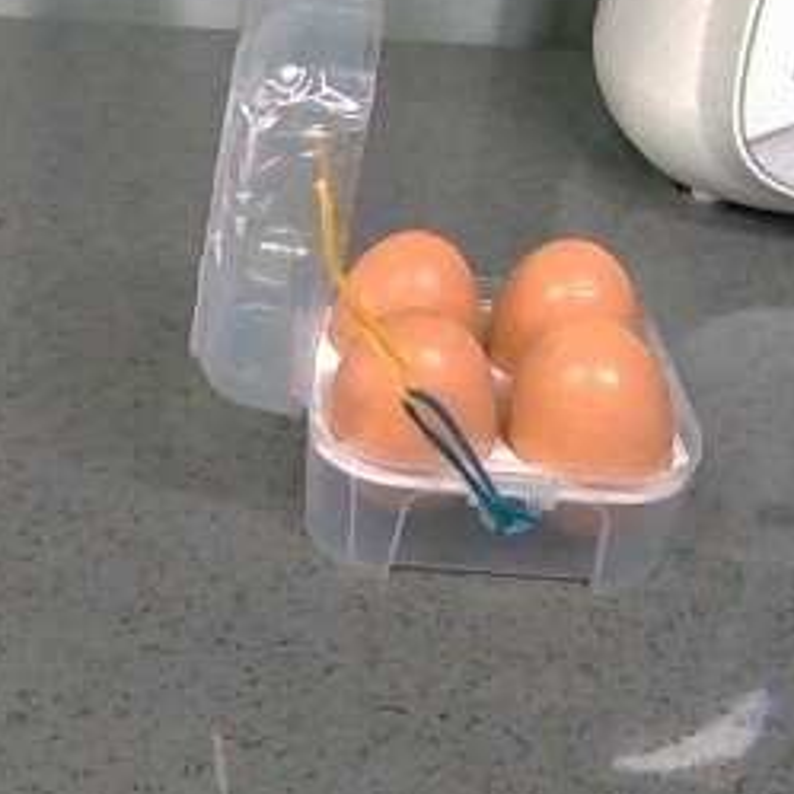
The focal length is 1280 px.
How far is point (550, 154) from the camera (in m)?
0.602
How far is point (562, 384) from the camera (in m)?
0.314
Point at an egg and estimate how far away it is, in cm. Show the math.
Pixel: (572, 279)
Endpoints: (491, 321), (626, 272)
Size in the image = √((626 - 491)² + (321 - 272)²) = 144 px
Real size ≈ 3.9 cm
Distance = focal length × real size / size in the image = 1280 × 3.9 / 144 = 34.7 cm
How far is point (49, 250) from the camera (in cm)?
48.3
